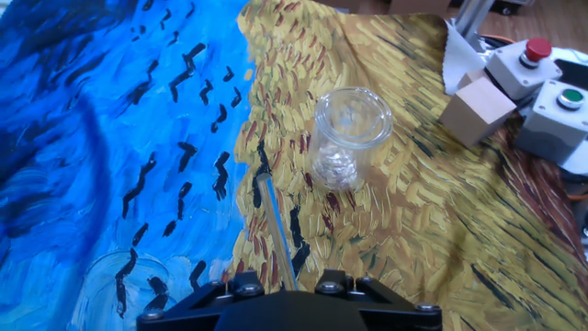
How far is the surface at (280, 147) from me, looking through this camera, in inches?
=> I'd estimate 21.5 in.
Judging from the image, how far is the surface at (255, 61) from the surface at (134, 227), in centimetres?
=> Approximately 29.6 cm.
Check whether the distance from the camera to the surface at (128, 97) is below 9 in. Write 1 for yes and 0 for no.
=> 0
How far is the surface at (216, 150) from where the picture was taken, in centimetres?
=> Depth: 53.2 cm.
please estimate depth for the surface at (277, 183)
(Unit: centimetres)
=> It's roughly 51.8 cm from the lens.
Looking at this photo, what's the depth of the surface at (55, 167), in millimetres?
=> 495 mm or so.
